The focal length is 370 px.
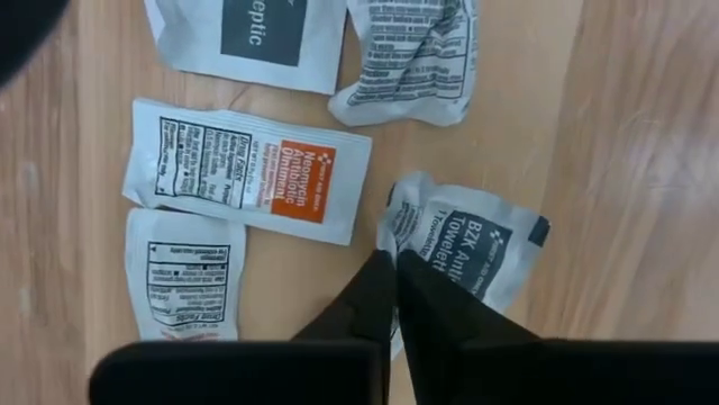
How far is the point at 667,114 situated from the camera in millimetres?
107

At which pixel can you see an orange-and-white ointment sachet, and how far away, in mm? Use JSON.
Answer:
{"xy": [247, 171], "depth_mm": 97}

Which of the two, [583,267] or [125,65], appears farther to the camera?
[583,267]

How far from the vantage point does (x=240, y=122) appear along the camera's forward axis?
0.094 m

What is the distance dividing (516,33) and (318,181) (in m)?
0.067

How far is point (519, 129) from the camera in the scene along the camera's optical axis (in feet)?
0.341

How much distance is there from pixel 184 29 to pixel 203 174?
0.035 metres

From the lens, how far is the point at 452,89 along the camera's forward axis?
91mm

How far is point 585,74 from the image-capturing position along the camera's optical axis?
0.102 m

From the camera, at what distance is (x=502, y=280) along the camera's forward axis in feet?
0.370

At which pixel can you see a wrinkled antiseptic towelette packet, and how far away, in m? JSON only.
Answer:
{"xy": [472, 245], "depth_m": 0.108}

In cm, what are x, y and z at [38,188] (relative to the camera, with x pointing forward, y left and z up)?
(9.5, 8.5, 0.5)

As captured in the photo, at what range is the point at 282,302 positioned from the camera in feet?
0.357

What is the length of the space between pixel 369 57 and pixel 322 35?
1.3 centimetres

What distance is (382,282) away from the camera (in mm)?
82

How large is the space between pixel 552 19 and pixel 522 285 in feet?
0.254

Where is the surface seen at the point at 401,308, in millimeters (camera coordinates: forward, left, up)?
(93, -10, -26)
